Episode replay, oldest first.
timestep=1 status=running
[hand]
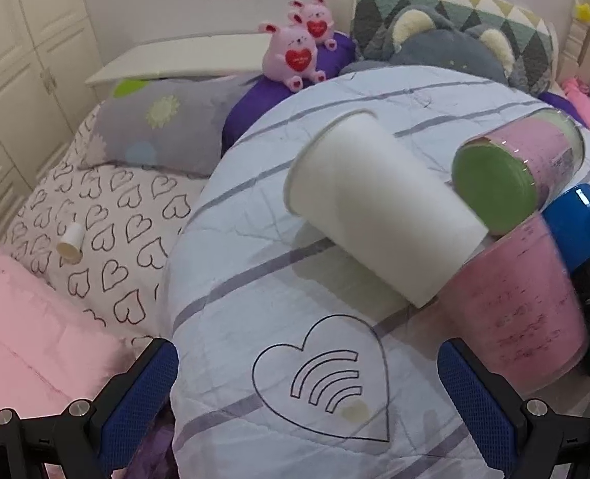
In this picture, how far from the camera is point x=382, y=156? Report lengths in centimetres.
around 13.5 cm
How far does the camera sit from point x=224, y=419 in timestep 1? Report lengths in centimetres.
around 12.6 cm
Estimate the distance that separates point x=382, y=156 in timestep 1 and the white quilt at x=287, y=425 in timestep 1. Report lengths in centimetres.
around 12.8 cm
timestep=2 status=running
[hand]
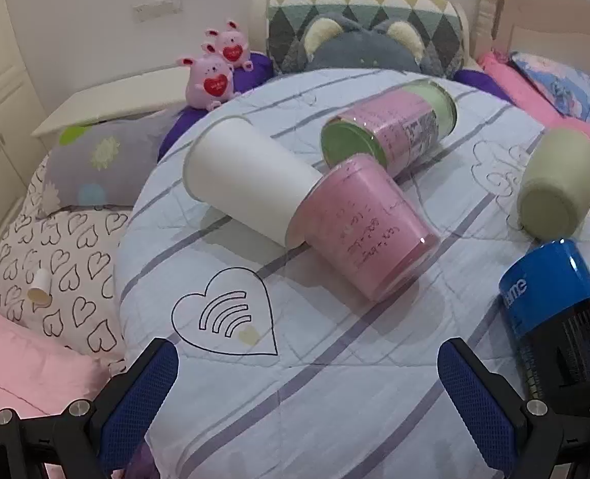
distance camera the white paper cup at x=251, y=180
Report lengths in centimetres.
around 19.0 cm
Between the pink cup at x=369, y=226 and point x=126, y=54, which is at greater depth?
point x=126, y=54
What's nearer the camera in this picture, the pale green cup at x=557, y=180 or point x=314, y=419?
point x=314, y=419
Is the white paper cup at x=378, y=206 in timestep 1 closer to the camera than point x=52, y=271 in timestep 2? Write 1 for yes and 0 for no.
1
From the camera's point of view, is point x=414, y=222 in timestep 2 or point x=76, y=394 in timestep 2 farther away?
point x=76, y=394 in timestep 2
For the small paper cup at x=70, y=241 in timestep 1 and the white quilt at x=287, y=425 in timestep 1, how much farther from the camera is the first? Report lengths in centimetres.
around 56.5 cm
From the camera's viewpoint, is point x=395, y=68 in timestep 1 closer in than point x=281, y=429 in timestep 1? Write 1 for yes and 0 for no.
0
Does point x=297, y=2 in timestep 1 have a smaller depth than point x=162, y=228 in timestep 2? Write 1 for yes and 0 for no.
0
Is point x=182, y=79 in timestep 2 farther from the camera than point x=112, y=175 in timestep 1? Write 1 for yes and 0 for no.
1
